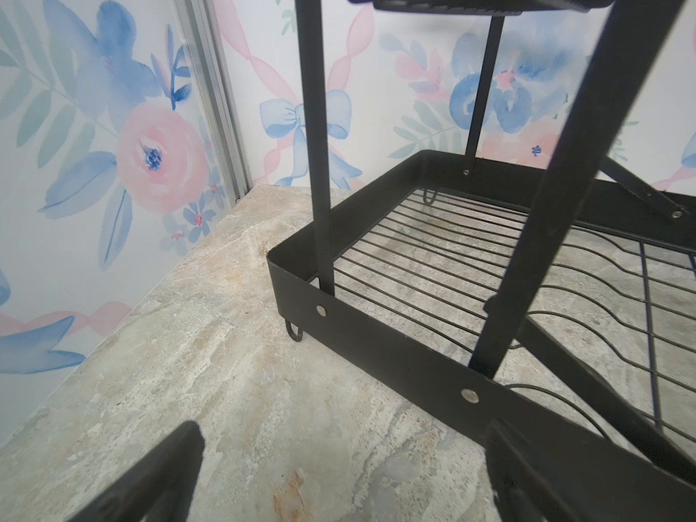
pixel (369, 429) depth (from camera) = 19 cm
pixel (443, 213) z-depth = 37 cm
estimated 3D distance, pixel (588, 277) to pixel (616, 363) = 10 cm
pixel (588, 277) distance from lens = 29 cm
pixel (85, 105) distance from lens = 27 cm
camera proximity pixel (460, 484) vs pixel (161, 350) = pixel (460, 484)
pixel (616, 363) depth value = 22 cm
